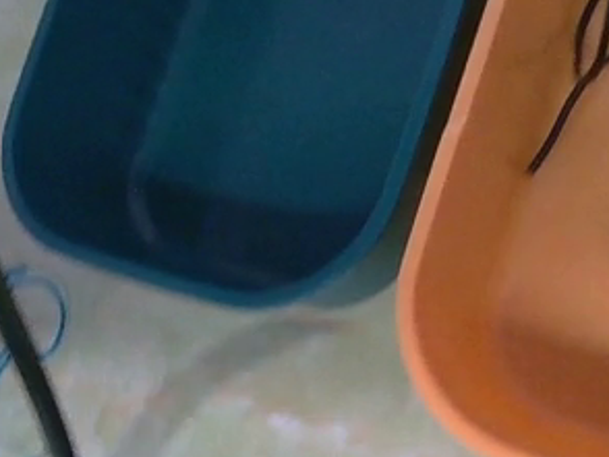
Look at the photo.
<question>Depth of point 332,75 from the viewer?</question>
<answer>34.1 cm.</answer>
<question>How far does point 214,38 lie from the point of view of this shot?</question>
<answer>37.2 cm.</answer>
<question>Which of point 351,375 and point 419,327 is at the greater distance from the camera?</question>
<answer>Point 351,375.</answer>
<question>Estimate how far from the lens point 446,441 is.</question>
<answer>28.3 cm.</answer>
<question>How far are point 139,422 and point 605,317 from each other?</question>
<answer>19.5 cm.</answer>
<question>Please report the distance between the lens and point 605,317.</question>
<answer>26.6 cm.</answer>
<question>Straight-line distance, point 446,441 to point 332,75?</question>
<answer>15.6 cm.</answer>
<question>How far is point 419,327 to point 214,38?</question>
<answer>19.2 cm.</answer>
